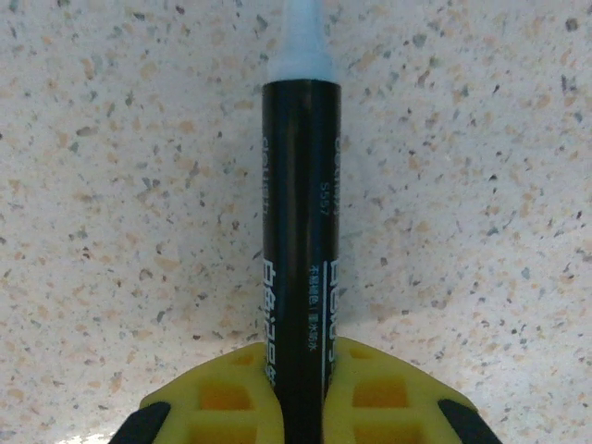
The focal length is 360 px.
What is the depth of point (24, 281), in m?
0.096
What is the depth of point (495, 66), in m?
0.097
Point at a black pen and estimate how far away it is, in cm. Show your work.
Position in the image: (301, 92)
Opposite edges: (264, 222), (338, 222)
Size in the image = 338 - 264 = 74 px
True size: about 1.4 cm
Distance = focal length * true size / size in the image = 360 * 1.4 / 74 = 6.8 cm
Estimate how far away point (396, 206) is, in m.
0.101
